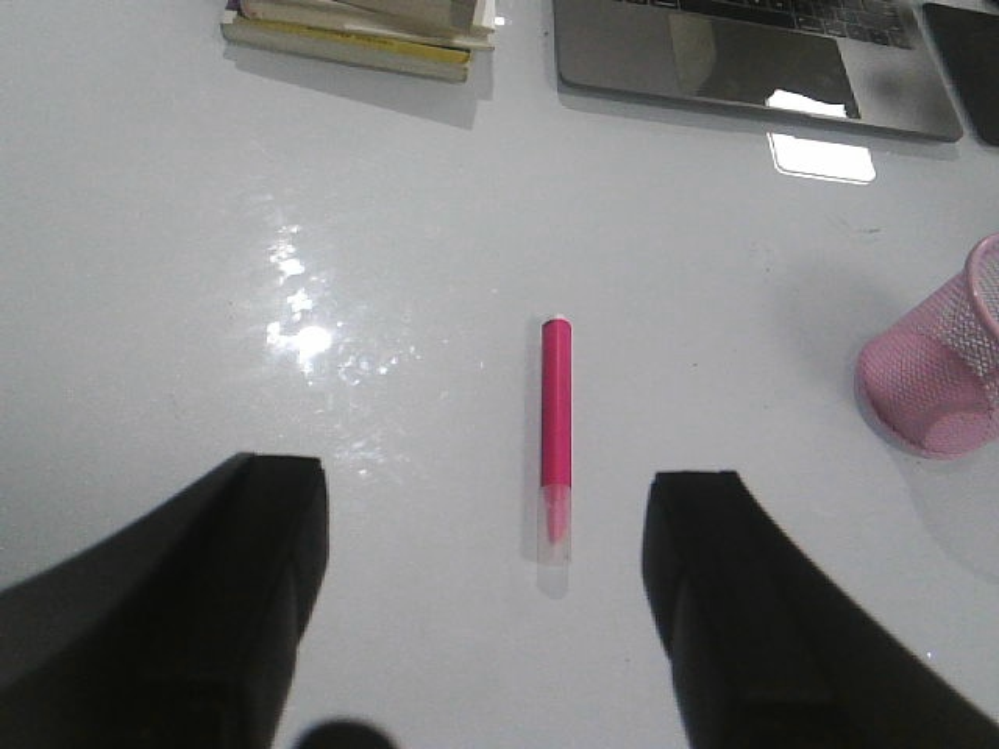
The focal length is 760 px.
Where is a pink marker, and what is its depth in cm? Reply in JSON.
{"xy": [556, 331], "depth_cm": 40.4}
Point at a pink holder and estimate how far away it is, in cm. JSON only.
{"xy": [927, 373], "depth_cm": 39.6}
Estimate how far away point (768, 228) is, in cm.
49.1
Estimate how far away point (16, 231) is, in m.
0.391
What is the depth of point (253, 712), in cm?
7.9
